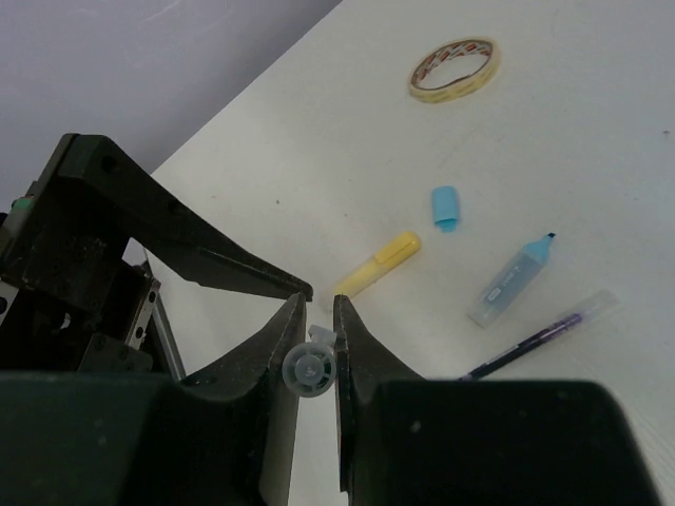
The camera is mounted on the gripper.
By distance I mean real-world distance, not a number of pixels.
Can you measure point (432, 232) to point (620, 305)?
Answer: 172 mm
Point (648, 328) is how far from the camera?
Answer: 310 mm
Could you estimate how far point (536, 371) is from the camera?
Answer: 331 mm
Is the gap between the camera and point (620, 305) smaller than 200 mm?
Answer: nope
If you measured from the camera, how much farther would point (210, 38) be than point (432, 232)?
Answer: 218 mm
